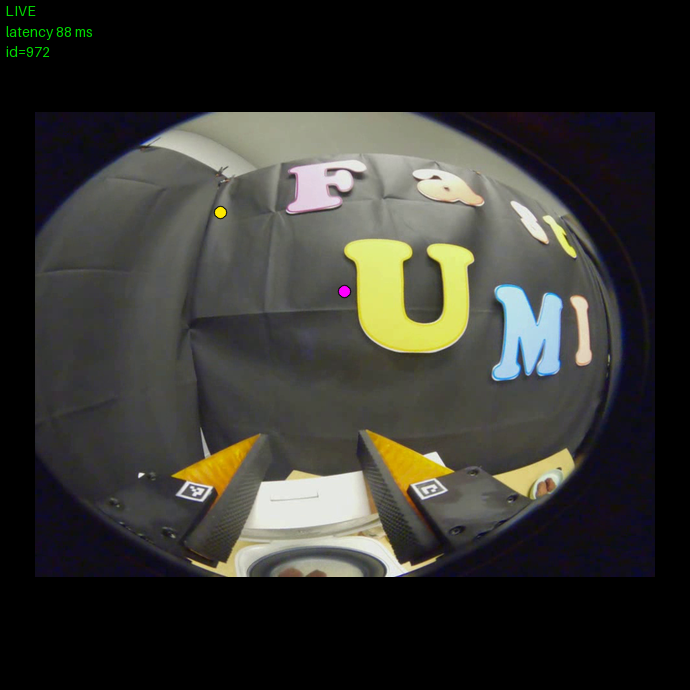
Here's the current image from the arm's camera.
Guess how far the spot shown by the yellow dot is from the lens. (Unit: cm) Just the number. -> 60.0
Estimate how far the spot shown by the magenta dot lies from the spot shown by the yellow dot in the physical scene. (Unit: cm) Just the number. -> 72.9
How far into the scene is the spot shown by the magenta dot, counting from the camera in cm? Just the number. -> 53.5
